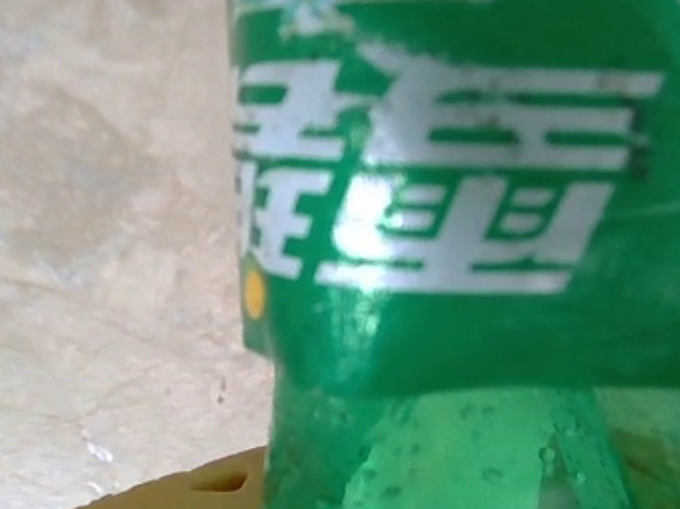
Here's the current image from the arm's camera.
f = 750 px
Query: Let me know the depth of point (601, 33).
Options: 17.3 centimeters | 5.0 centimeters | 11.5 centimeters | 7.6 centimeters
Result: 5.0 centimeters
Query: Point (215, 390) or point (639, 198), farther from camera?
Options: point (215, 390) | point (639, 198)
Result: point (215, 390)
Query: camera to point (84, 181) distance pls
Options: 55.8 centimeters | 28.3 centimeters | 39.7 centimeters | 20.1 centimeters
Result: 20.1 centimeters
